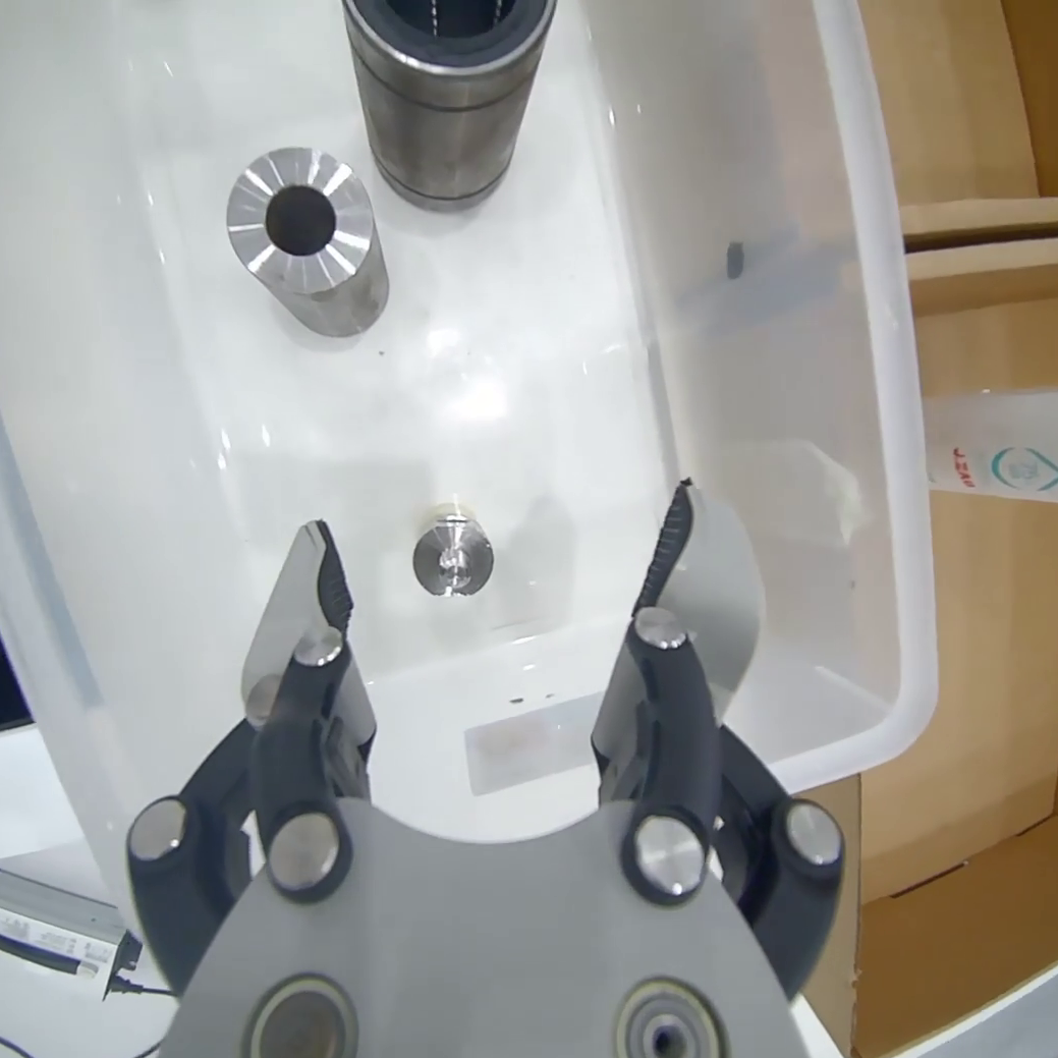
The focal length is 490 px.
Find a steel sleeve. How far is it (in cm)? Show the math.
Location: (307, 238)
Opposite edges: (267, 286), (363, 190)
Apparent size = sqrt((363 - 267)^2 + (286 - 190)^2) = 136 px
True size: about 3.6 cm
Distance = focal length * true size / apparent size = 490 * 3.6 / 136 = 13.0 cm
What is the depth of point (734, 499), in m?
0.168
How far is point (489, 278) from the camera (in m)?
0.181
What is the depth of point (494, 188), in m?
0.175
